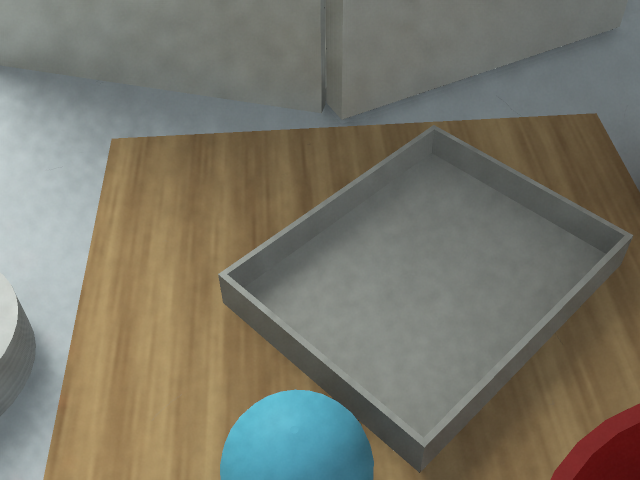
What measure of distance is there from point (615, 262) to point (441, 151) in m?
0.082

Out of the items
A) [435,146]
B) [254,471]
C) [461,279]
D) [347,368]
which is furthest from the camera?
[435,146]

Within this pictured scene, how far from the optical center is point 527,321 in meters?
0.243

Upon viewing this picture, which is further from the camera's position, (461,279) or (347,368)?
(461,279)

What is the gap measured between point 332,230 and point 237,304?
50 mm

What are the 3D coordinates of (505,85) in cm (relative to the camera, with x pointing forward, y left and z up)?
(34.3, -8.7, 7.2)

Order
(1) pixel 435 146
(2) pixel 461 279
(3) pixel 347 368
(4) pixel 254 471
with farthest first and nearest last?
(1) pixel 435 146 > (2) pixel 461 279 > (3) pixel 347 368 > (4) pixel 254 471

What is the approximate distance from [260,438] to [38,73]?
9.86 inches

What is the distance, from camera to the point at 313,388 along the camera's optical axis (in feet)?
0.754

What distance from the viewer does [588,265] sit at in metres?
0.260

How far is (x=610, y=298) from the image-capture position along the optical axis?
253 millimetres

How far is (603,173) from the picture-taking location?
29.8 centimetres

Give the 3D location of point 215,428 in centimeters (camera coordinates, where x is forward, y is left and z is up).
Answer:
(22.1, 3.2, -5.7)

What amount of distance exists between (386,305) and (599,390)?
7.2 cm

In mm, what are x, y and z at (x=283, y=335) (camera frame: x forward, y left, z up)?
(230, 11, -30)

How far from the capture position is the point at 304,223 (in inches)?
10.28

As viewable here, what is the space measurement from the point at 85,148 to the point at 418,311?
163 mm

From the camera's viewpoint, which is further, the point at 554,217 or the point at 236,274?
the point at 554,217

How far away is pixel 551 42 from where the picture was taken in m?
0.354

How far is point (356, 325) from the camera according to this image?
0.797ft

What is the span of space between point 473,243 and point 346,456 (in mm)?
116

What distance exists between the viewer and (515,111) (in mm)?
329
